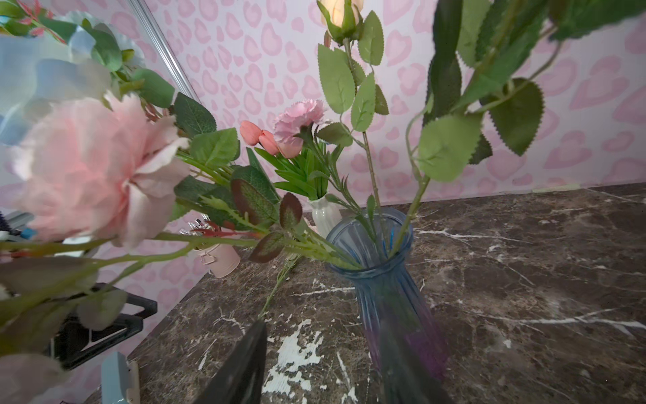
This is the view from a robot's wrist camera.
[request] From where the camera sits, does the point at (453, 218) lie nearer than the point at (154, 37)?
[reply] yes
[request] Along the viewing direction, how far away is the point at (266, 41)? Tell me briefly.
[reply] Somewhere near 63 cm.
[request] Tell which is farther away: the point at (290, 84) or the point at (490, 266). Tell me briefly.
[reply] The point at (290, 84) is further away.
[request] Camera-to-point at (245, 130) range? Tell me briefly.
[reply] I'd say 41 cm.
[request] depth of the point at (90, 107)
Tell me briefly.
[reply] 10 cm from the camera.
